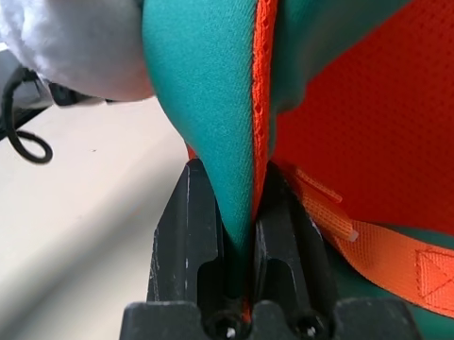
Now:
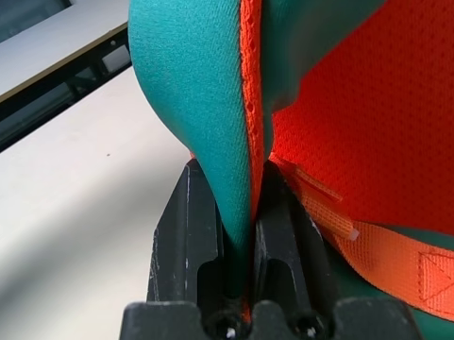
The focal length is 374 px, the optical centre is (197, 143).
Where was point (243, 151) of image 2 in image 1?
moved
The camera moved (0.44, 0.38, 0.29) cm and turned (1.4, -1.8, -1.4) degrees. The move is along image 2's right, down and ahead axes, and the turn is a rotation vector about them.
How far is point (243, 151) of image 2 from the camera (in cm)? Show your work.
In image 1: it moved, so can't triangulate
Depth by eye ~ 8.4 cm
